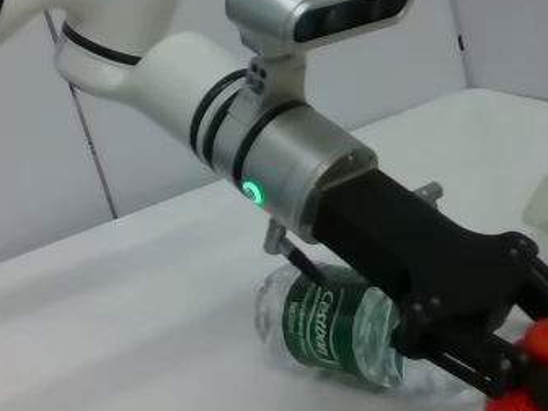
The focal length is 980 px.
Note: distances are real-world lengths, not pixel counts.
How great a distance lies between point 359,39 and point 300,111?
21.51 inches

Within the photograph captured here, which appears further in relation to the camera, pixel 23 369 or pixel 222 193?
pixel 222 193

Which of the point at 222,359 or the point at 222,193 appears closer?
the point at 222,359

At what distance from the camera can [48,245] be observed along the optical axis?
36.53 inches

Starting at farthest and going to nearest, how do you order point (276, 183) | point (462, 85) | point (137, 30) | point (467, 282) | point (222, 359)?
point (462, 85) → point (222, 359) → point (137, 30) → point (276, 183) → point (467, 282)

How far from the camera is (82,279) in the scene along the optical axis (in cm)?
82.3

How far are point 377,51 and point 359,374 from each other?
55.5 centimetres

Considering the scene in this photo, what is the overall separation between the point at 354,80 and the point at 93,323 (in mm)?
418

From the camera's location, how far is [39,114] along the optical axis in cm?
92.7

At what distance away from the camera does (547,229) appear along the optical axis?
0.553 m

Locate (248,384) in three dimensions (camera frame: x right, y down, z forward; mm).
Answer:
(-15, 104, 589)

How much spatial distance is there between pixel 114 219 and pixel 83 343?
0.293 meters

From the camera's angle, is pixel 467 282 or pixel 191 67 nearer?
pixel 467 282

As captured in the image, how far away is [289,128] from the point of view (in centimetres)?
47.3

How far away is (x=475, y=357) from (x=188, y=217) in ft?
1.730

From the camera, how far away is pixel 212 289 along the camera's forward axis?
0.734m

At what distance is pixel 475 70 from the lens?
1039 mm

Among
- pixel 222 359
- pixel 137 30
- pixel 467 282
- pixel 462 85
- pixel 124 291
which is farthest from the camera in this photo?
pixel 462 85

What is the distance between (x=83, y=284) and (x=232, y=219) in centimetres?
13.8

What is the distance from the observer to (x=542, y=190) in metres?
0.597

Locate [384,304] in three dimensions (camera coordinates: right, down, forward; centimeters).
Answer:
(5.7, 5.1, 51.5)

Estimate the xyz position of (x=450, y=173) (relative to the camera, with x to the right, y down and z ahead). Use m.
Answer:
(0.149, -0.027, 0.826)

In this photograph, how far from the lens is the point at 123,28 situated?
54.0 cm
